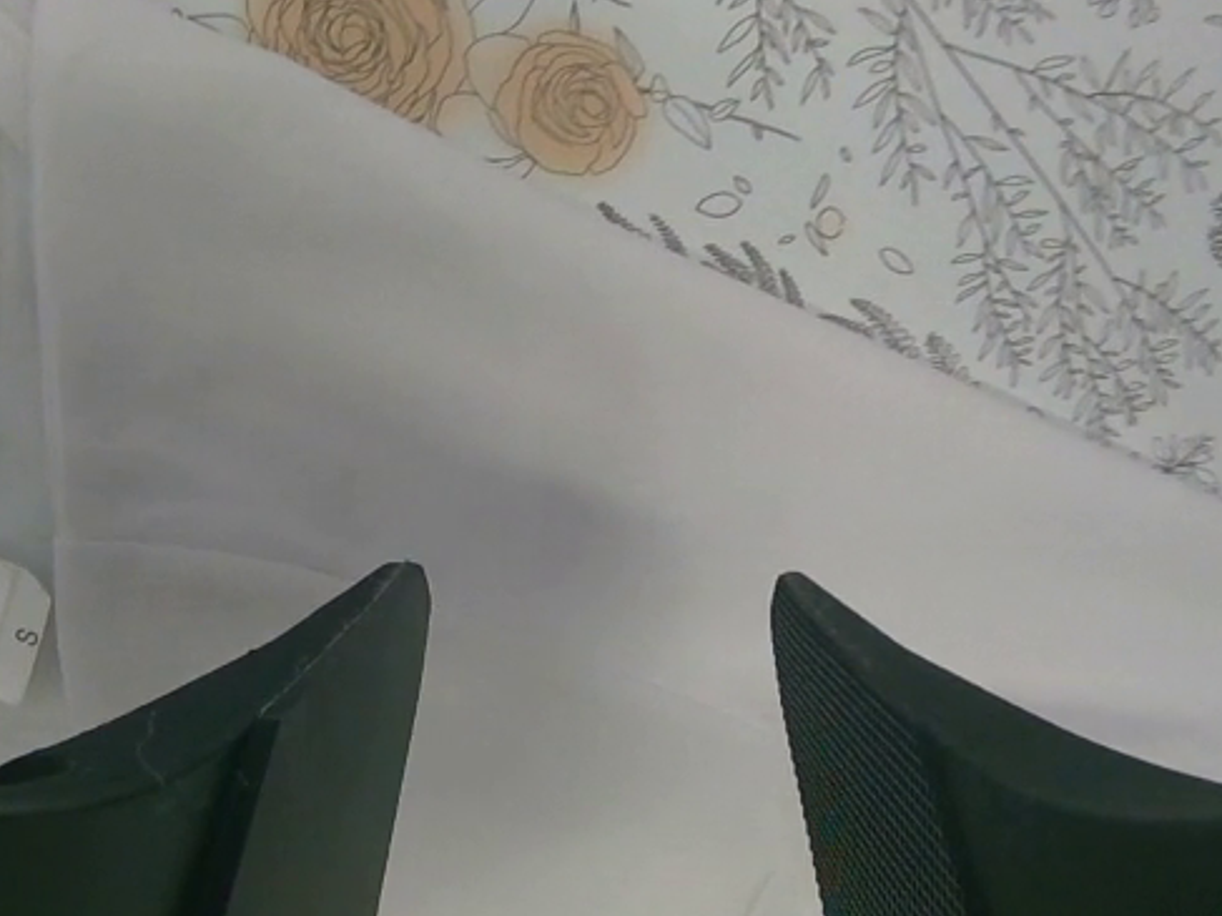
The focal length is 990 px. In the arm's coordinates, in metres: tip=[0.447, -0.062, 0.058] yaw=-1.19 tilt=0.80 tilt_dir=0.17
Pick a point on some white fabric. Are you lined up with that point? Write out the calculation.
White fabric: at (304, 352)
Where the gripper would land if lowered vertically: (544, 542)
Gap right in the picture: about -0.045 m
Gap up in the picture: about 0.036 m
Picture right, in the arm's axes = (cos(yaw), sin(yaw)) = (cos(-1.19), sin(-1.19)) = (0.372, -0.928)
Picture up, in the arm's axes = (-sin(yaw), cos(yaw)) = (0.928, 0.372)
Move = gap right * picture right + gap up * picture up = -0.045 * (0.372, -0.928) + 0.036 * (0.928, 0.372) = (0.017, 0.055) m
New position = tip + move = (0.447, -0.062) + (0.017, 0.055) = (0.464, -0.007) m
Length of the move = sqrt(0.017^2 + 0.055^2) = 0.058 m
Lined up (within 0.02 m)? 0.058 >= 0.02, so no
